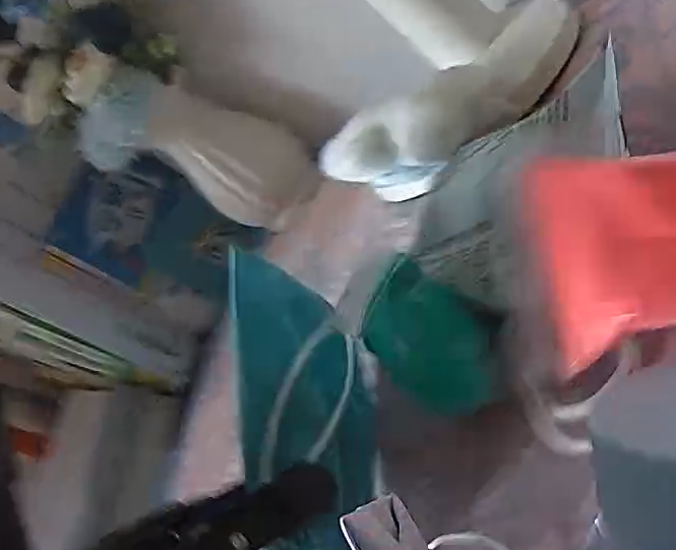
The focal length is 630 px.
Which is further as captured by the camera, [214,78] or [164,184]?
[164,184]

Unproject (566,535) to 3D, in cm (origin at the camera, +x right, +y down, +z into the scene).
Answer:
(6.0, 7.1, 15.2)

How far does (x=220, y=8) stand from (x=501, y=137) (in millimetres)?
377

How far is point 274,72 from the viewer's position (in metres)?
0.525

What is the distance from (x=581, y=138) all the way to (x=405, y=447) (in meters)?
0.135

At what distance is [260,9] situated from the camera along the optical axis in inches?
18.49

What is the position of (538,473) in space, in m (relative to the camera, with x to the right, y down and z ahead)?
(0.058, 0.059, 0.173)

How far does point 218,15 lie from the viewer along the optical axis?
19.14 inches

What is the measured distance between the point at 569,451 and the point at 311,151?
0.460m

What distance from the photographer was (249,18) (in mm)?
480

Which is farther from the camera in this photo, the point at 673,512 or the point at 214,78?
the point at 214,78

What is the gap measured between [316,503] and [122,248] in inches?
20.02

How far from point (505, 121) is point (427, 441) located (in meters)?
0.140

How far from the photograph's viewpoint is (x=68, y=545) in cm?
57.6

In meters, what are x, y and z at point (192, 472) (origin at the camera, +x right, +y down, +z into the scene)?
(-0.117, 0.143, 0.456)

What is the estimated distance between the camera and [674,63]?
213mm

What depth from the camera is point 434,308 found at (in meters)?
0.196

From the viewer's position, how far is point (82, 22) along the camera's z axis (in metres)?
0.437

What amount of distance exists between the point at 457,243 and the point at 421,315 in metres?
0.027

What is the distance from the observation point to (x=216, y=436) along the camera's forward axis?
44.0 centimetres

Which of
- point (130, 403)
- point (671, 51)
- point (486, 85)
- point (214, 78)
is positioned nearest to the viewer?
point (671, 51)

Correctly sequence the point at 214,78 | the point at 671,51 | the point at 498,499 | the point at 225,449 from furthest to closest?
the point at 214,78
the point at 225,449
the point at 671,51
the point at 498,499

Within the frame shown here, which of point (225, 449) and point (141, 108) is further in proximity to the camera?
point (141, 108)
